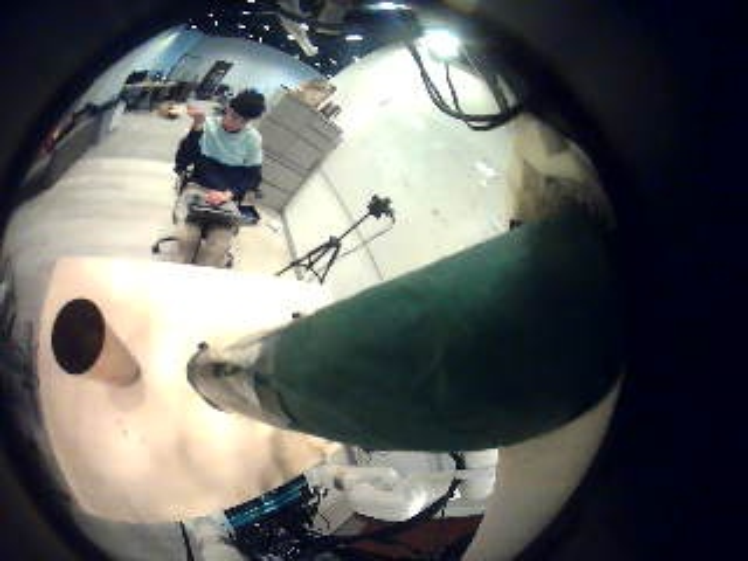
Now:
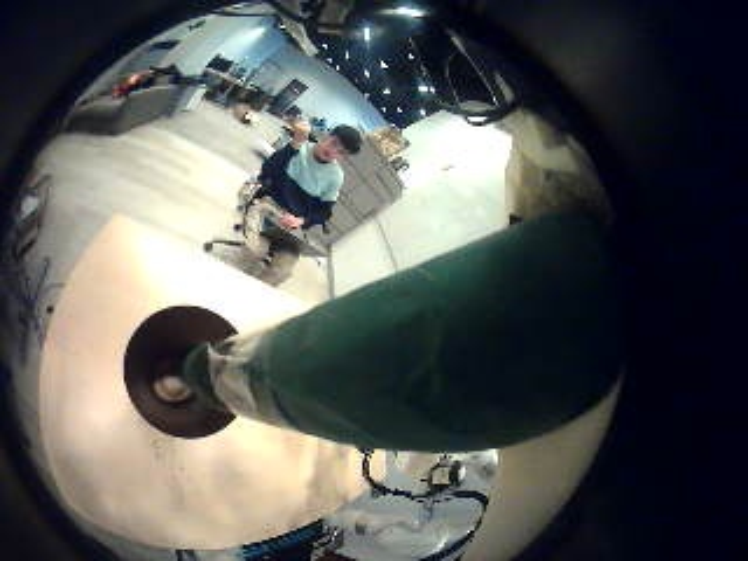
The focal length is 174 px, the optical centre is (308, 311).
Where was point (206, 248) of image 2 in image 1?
[155, 251]
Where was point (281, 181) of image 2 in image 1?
[199, 163]
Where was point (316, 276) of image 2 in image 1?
[275, 244]
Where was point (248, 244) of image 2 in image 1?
[178, 233]
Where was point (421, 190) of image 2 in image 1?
[361, 130]
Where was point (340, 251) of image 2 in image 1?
[293, 212]
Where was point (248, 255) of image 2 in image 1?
[182, 244]
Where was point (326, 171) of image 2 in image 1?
[241, 139]
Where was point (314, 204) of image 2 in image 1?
[239, 173]
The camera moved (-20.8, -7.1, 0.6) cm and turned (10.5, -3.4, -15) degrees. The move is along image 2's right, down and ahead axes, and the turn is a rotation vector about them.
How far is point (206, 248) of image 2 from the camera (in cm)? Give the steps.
In image 1: (155, 251)
Lens distortion: too large to triangulate
Estimated depth ≈ 119.9 cm
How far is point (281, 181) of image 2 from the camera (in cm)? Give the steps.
In image 1: (199, 163)
Lens distortion: too large to triangulate
Estimated depth ≈ 90.2 cm
